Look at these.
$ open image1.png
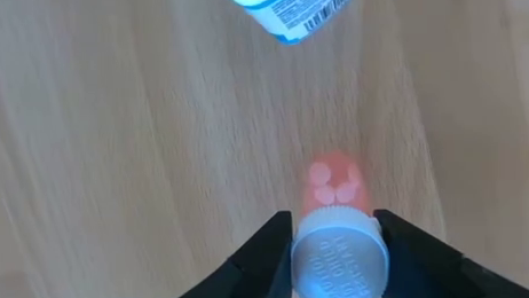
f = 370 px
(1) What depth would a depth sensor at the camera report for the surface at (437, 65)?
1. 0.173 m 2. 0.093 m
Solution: 1
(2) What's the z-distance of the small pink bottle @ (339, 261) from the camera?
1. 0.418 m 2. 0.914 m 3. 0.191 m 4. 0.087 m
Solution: 4
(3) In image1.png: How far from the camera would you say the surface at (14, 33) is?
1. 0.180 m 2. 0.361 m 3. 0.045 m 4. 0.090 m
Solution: 1
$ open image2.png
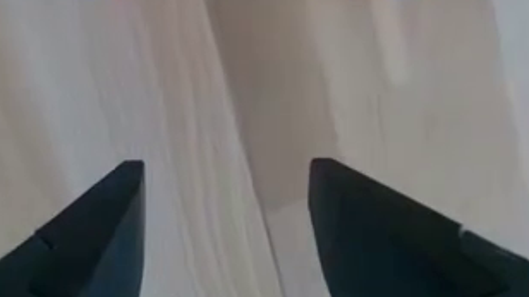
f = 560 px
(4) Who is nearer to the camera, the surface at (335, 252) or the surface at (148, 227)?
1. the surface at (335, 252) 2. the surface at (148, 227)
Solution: 1
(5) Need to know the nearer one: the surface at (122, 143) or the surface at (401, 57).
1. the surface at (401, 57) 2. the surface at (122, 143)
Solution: 2
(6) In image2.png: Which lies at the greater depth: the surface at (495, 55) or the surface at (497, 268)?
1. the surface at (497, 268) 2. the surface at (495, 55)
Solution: 2
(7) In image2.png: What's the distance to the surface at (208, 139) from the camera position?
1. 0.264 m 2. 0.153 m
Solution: 1
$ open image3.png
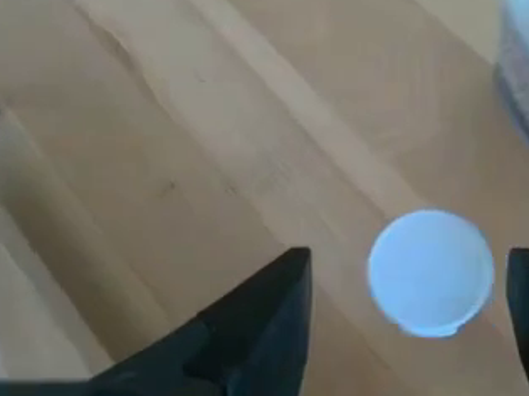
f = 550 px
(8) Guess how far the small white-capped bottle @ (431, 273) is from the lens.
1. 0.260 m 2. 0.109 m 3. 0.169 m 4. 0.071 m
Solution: 2
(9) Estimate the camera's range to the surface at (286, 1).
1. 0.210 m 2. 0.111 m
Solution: 1
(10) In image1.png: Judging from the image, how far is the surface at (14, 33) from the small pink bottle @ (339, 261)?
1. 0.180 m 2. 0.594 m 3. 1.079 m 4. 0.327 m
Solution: 1
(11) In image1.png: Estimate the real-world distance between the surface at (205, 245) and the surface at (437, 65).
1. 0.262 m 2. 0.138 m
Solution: 2
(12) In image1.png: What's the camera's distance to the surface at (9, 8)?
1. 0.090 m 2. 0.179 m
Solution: 2
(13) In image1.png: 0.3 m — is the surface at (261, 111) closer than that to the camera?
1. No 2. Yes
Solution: 2
